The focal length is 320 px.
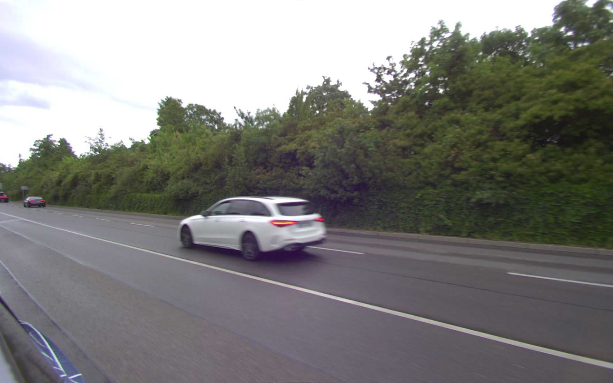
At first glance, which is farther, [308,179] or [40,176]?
[40,176]

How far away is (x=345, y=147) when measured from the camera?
12.1 metres

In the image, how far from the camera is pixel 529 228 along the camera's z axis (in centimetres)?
884

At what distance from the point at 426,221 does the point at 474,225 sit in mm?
1483

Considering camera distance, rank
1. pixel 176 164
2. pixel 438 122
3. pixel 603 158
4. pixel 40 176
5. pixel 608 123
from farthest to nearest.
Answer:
pixel 40 176
pixel 176 164
pixel 438 122
pixel 608 123
pixel 603 158

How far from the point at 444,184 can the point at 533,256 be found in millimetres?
3809

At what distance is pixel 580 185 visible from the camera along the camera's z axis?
8337mm

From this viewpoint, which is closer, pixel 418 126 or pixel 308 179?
pixel 418 126

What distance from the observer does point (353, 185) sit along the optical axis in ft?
41.2

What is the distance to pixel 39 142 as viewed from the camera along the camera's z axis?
222 feet

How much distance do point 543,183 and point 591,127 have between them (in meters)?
2.18

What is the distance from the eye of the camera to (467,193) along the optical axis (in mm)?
9968

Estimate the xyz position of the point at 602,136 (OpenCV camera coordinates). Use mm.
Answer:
(10030, -1744, 10613)

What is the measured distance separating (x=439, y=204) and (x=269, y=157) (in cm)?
967

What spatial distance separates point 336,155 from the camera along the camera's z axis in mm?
12857

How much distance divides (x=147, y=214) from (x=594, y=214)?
24.8 metres

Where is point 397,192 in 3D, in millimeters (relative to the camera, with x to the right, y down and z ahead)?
(3528, 87, 11663)

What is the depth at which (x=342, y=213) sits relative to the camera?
6532mm

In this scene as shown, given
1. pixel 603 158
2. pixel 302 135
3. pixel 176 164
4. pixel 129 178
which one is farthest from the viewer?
pixel 129 178

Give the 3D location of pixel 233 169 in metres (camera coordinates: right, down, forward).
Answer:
(-3.75, -1.14, 17.54)

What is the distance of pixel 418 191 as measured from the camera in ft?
36.6

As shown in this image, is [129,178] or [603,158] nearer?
[603,158]

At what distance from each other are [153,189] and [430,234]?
2392 cm
